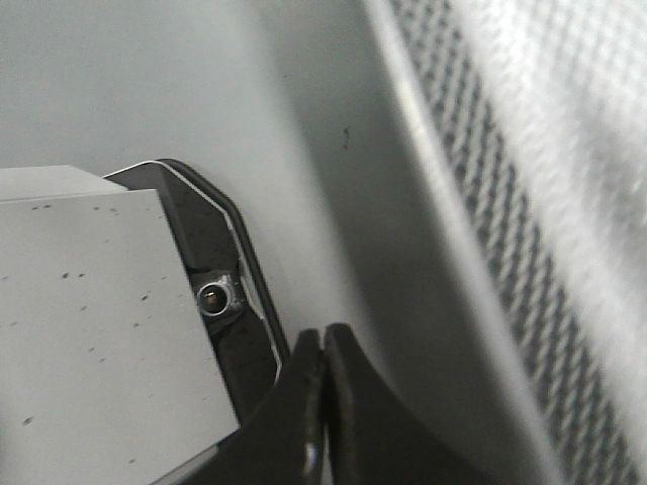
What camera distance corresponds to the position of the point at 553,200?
19.2 centimetres

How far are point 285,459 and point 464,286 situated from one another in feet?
0.497

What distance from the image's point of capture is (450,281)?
0.209m

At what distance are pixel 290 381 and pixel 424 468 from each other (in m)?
0.032

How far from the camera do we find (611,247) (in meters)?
0.190

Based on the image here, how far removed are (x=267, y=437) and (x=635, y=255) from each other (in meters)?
0.174

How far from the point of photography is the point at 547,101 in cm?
19.6

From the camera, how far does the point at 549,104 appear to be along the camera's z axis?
196 millimetres

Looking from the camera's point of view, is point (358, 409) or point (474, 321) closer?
point (358, 409)

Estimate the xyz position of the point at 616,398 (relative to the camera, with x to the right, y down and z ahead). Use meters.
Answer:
(0.111, 0.063, 0.188)

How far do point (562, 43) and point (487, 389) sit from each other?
0.142 metres

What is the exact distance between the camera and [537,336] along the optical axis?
0.197 m

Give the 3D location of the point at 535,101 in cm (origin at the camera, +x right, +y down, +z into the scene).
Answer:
(8.4, -5.1, 19.6)

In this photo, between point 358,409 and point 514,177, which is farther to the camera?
point 514,177

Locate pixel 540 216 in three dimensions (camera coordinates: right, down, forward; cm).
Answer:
(8.5, -0.5, 19.3)

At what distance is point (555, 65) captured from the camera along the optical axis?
19.7cm

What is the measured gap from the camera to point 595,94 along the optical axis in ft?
0.640

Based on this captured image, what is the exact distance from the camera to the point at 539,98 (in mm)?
196

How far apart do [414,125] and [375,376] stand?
0.458 ft

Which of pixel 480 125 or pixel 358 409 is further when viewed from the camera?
pixel 480 125

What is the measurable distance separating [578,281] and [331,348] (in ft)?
0.426
